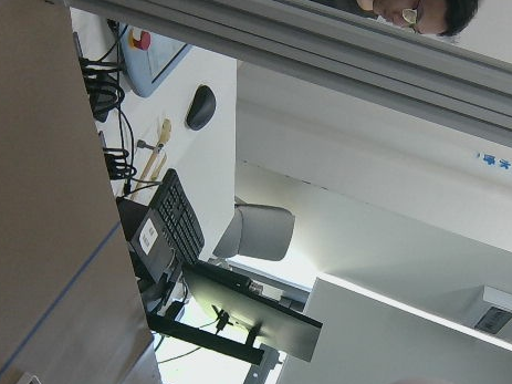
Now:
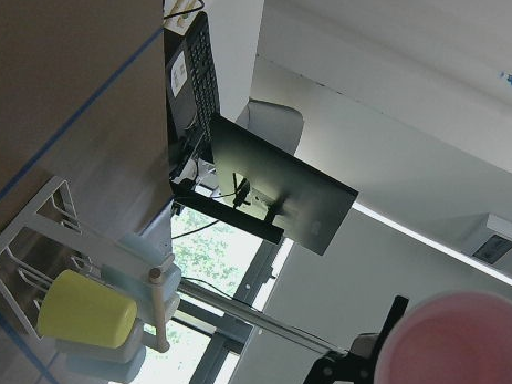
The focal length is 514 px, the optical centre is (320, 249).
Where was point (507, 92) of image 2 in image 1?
[485, 171]
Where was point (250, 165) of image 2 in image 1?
[223, 300]
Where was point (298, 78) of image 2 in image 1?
[285, 178]
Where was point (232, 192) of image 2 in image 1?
[215, 316]
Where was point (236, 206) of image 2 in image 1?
[218, 330]
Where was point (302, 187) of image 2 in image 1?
[273, 320]
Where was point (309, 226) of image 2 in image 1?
[288, 344]
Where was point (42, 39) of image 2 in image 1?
[0, 281]
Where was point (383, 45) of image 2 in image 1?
[363, 139]
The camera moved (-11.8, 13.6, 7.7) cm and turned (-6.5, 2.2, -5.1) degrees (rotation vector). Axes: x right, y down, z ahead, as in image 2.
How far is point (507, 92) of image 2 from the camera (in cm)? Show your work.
Same point in image 1: (485, 171)
Lens distortion: small
Without the rotation = (485, 171) rotated by (6.5, -2.2, 5.1) degrees = (476, 126)
Disparity in y = 126 - 92 = 34 px
Pixels from centre = 126 - 249 = -123 px
Depth = (focal length · move down - pixels from centre · move ahead) / disparity = (514 · 13.6 - (-123) · 7.7) / 34 = (6990.4 - (-947.1)) / 34 = 7937.5 / 34 = 233.5 cm
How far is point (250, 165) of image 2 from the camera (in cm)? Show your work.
Same point in image 1: (223, 300)
Lens distortion: small
Without the rotation = (223, 300) rotated by (6.5, -2.2, 5.1) degrees = (201, 232)
Disparity in y = 232 - 165 = 67 px
Pixels from centre = 232 - 249 = -17 px
Depth = (focal length · move down - pixels from centre · move ahead) / disparity = (514 · 13.6 - (-17) · 7.7) / 67 = (6990.4 - (-130.9)) / 67 = 7121.3 / 67 = 106.3 cm
